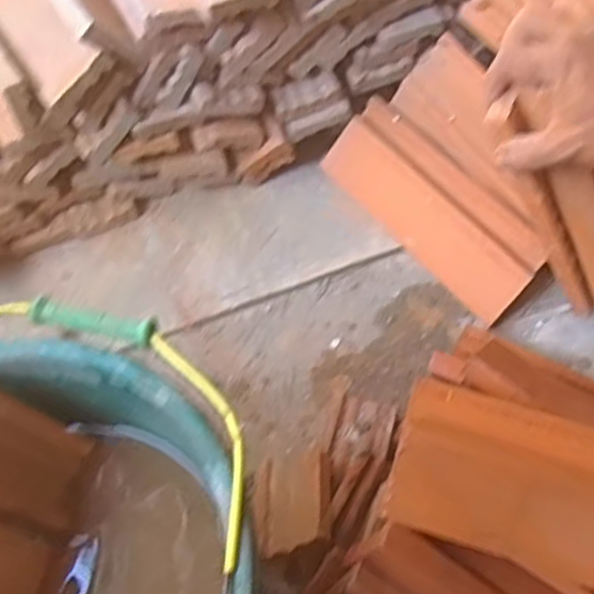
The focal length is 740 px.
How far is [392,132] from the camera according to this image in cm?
71.5

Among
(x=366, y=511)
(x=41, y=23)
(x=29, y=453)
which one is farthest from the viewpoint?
(x=41, y=23)

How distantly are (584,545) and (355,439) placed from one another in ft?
0.805

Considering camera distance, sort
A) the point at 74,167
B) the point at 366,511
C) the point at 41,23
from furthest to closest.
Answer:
the point at 74,167 → the point at 41,23 → the point at 366,511

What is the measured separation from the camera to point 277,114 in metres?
0.723

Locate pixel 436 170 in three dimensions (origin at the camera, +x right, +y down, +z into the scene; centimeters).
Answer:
(13.4, -12.1, 69.7)

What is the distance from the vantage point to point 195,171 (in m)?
0.730

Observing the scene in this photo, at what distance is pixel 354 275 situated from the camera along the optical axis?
2.363 feet

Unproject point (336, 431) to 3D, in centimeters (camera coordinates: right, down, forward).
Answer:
(3.5, 11.7, 63.8)

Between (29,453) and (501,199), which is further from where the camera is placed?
(501,199)

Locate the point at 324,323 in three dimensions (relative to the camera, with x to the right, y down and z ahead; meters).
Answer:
(0.028, 0.026, 0.701)

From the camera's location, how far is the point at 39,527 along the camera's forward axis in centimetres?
49.5

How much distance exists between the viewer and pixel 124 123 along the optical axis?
26.73 inches

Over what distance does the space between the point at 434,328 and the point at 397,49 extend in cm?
27.5

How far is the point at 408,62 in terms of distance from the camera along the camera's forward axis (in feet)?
2.391

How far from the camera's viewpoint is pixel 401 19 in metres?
0.696

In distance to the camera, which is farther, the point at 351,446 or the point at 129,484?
the point at 351,446

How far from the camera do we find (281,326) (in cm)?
70.9

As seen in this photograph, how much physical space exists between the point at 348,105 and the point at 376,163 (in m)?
0.069

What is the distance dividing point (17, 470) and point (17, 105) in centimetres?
31.0

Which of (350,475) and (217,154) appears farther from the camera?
(217,154)

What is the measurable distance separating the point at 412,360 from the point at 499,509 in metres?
0.257

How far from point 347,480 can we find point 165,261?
29.7cm
